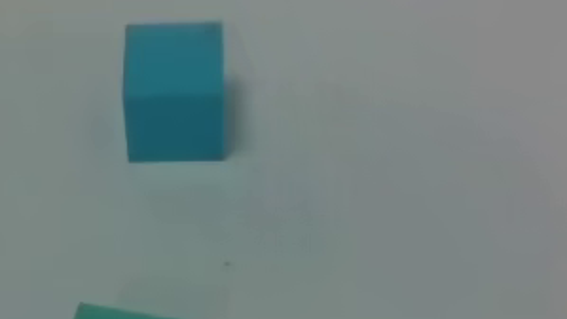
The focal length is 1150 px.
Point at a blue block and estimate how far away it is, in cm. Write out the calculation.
Location: (175, 111)
Edge pixels: (174, 25), (174, 160)
Size in the image = 160 - 25 = 135 px
True size ≈ 5.4 cm
Distance = focal length × true size / size in the image = 1150 × 5.4 / 135 = 46.0 cm
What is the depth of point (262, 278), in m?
0.44
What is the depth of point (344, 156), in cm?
48.3
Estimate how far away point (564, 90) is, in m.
0.50
